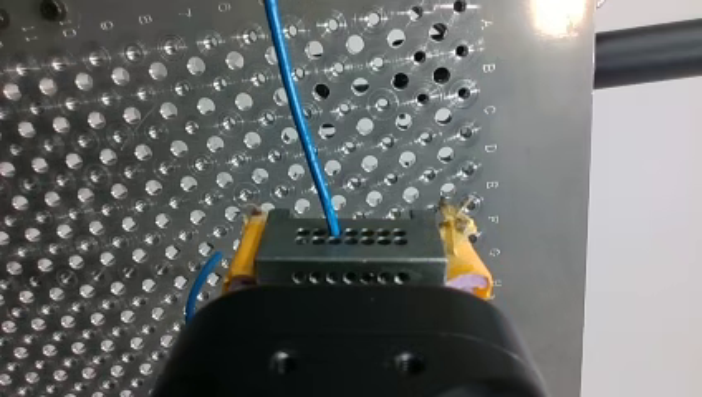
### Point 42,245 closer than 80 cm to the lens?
Yes.

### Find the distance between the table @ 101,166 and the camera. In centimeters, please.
29.7 cm.

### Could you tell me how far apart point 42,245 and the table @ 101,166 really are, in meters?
0.072 m.

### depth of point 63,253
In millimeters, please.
319 mm.

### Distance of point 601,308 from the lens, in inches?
14.2 in.

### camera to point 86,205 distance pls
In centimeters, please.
30.7 cm.

